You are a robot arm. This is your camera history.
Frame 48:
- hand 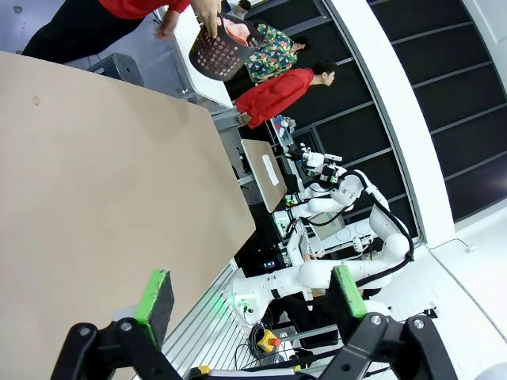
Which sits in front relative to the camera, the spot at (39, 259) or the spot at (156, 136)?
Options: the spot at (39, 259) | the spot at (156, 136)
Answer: the spot at (39, 259)
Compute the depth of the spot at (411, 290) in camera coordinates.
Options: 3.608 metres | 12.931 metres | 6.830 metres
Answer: 3.608 metres
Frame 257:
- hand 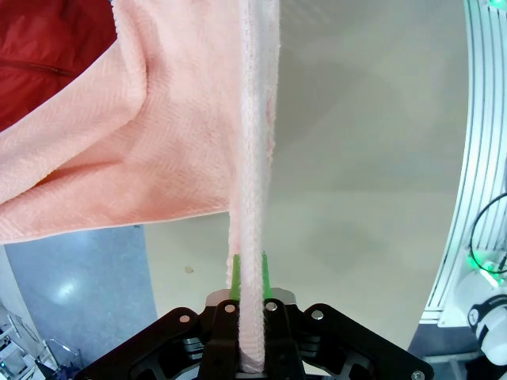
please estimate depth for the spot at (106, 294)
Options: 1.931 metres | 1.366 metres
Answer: 1.931 metres
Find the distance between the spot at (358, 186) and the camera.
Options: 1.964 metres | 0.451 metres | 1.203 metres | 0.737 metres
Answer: 0.451 metres
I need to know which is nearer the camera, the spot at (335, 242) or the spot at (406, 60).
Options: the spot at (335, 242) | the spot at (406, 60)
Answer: the spot at (406, 60)
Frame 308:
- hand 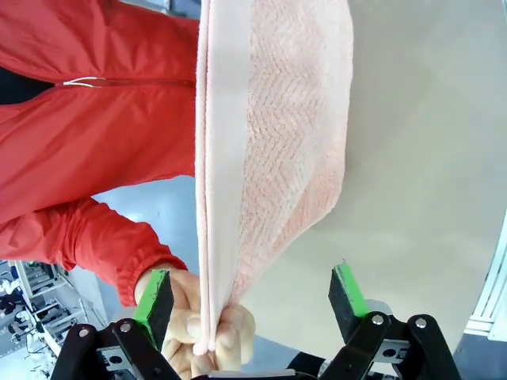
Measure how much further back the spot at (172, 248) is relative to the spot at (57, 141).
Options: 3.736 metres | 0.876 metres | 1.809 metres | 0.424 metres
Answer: 1.809 metres
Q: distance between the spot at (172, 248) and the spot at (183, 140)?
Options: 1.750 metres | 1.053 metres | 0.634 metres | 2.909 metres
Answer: 1.750 metres
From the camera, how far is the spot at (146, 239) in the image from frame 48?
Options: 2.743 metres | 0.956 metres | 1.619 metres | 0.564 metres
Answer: 0.564 metres
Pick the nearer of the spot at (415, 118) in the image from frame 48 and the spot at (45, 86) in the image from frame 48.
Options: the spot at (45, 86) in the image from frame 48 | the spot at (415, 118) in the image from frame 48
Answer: the spot at (45, 86) in the image from frame 48
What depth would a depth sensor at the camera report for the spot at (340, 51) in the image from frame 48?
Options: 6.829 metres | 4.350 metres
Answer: 4.350 metres
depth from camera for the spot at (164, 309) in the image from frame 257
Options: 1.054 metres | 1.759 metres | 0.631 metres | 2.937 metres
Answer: 0.631 metres
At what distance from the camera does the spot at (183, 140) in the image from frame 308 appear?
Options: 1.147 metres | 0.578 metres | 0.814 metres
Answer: 0.578 metres
